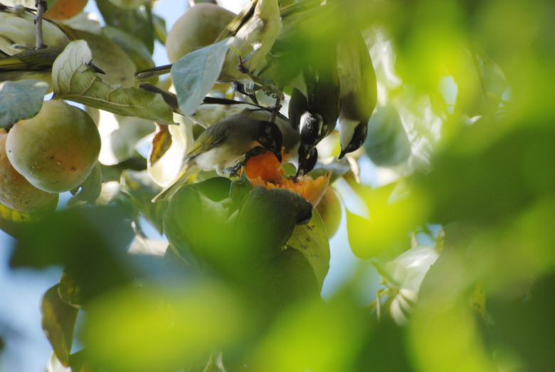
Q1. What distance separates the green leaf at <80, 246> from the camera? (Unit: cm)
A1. 50.0

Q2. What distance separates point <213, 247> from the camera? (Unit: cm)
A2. 49.2

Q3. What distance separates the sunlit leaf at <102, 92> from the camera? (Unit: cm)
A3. 58.1

